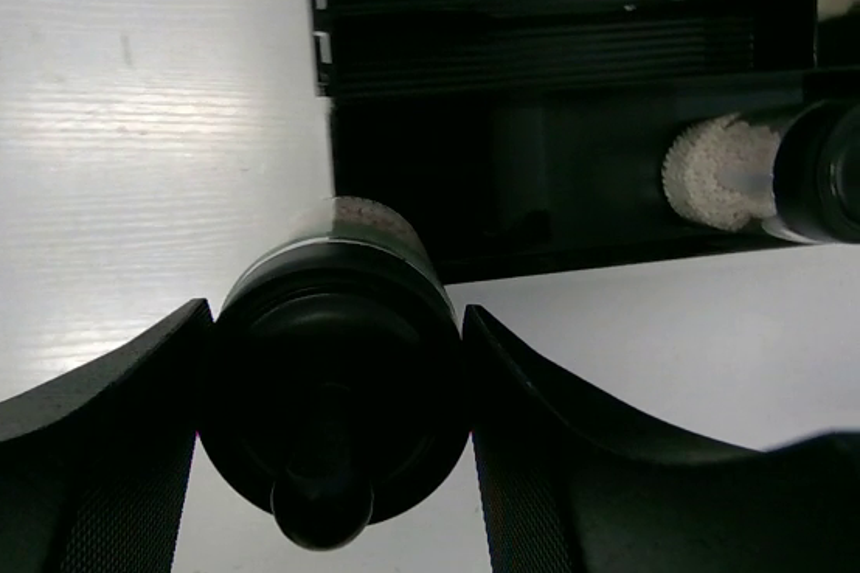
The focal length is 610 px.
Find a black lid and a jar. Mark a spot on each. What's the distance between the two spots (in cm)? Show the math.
Black lid: pixel (817, 168), depth ≈ 23.7 cm
Jar: pixel (775, 171), depth ≈ 25.7 cm
Gap across the image ≈ 0.3 cm
Depth gap = 25.7 − 23.7 = 2.0 cm
Distance = √(gap across the image² + depth gap²) = √(0.3² + 2.0²) = 2.0 cm
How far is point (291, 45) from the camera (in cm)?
31.7
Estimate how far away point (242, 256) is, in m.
0.33
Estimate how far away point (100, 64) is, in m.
0.31
